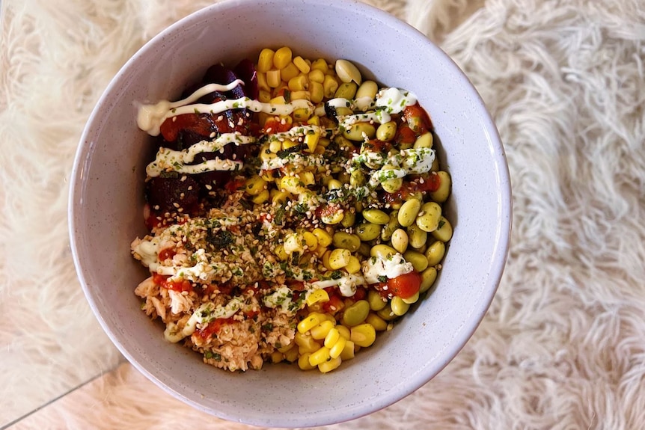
depth at the dark purple beet chunk at (173, 194)	38.9 centimeters
